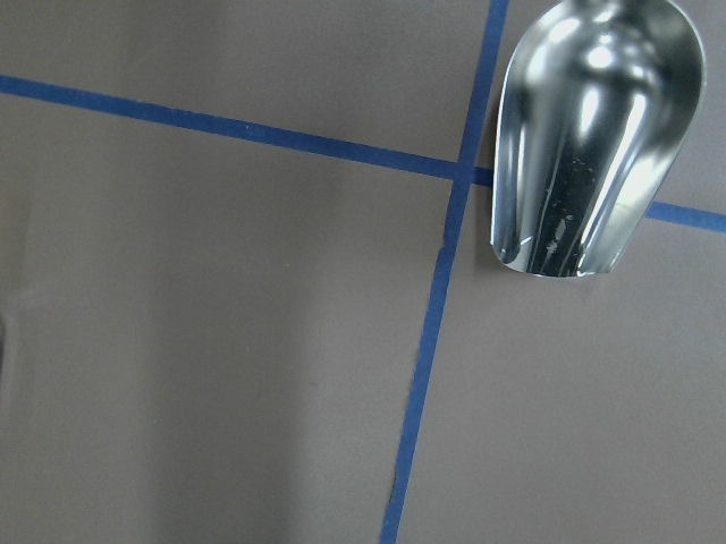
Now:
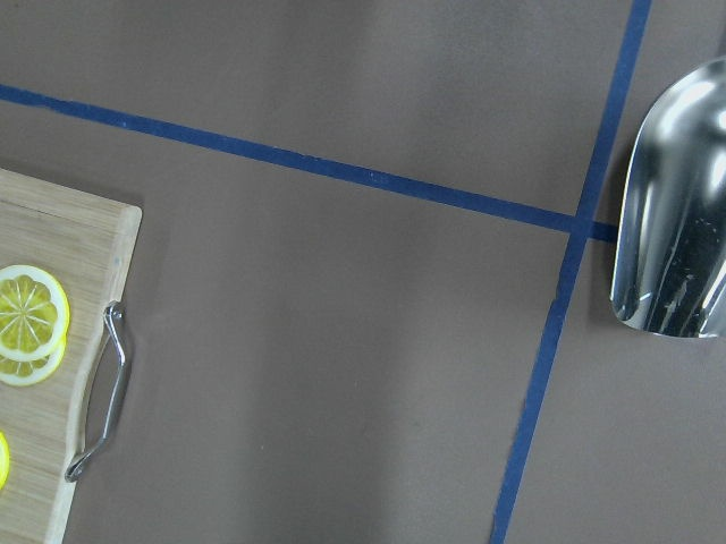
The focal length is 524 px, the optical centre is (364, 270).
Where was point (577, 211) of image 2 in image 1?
[459, 157]
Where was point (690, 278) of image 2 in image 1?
[569, 218]
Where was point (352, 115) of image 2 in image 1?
[221, 63]
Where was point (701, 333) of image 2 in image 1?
[580, 272]
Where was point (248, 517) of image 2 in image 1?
[146, 494]
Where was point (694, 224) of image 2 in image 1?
[571, 165]
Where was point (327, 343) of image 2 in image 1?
[213, 309]
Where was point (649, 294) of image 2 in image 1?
[530, 237]
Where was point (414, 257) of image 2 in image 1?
[298, 213]
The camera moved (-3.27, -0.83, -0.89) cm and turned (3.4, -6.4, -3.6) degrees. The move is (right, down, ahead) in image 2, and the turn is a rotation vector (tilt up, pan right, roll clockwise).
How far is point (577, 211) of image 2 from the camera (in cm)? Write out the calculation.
Same point in image 1: (459, 157)
Lens distortion: small
Without the rotation = (459, 157) rotated by (-3.4, 6.4, 3.6) degrees = (526, 195)
Shift in x = 526 − 577 = -51 px
Pixels from centre = 526 − 364 = 162 px
Depth = (focal length × move right − pixels from centre × move ahead) ÷ shift = (524 × (-3.27) − 162 × (-0.89)) ÷ (-51) = (-1713.48 − (-144.18)) ÷ (-51) = -1569.3 ÷ (-51) = 30.8 cm
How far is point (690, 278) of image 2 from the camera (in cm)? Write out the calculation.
Same point in image 1: (569, 218)
Lens distortion: small
Without the rotation = (569, 218) rotated by (-3.4, 6.4, 3.6) degrees = (641, 263)
Shift in x = 641 − 690 = -49 px
Pixels from centre = 641 − 364 = 277 px
Depth = (focal length × move right − pixels from centre × move ahead) ÷ shift = (524 × (-3.27) − 277 × (-0.89)) ÷ (-49) = (-1713.48 − (-246.53)) ÷ (-49) = -1466.95 ÷ (-49) = 29.9 cm
